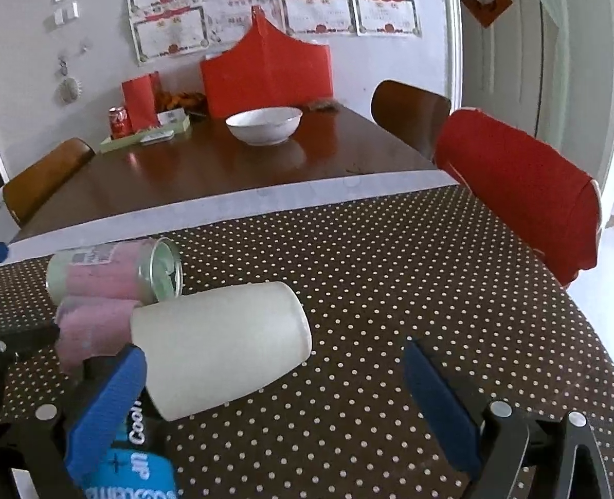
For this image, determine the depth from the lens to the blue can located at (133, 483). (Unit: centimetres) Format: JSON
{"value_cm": 10.7}
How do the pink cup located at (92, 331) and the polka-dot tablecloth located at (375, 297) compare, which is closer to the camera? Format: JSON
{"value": "pink cup"}
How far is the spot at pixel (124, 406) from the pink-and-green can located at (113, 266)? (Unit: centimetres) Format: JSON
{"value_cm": 19.6}
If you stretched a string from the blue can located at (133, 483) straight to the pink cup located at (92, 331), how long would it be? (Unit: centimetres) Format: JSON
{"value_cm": 12.4}
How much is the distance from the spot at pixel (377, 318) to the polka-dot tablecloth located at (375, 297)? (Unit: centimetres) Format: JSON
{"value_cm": 2.5}
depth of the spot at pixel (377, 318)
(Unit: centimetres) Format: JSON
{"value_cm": 25.9}
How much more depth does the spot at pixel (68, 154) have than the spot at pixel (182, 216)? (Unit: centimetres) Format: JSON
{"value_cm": 34.5}
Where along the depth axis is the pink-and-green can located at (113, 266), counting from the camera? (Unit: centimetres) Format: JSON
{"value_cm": 23.9}
